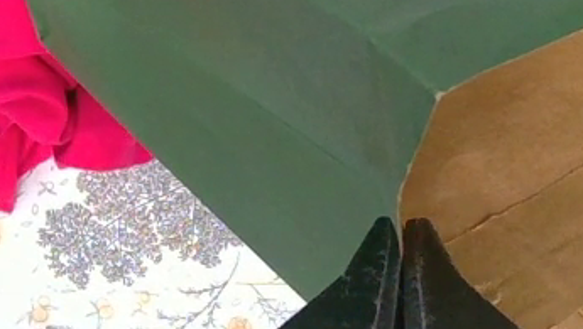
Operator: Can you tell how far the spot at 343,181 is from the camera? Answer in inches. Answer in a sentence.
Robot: From the viewpoint of this photo, the spot at 343,181 is 5.9 inches away.
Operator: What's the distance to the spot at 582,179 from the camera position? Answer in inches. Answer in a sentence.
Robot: Seen from the camera, the spot at 582,179 lies at a depth of 8.4 inches.
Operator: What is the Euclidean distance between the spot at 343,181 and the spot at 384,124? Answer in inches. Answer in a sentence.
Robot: The distance from the spot at 343,181 to the spot at 384,124 is 0.9 inches.
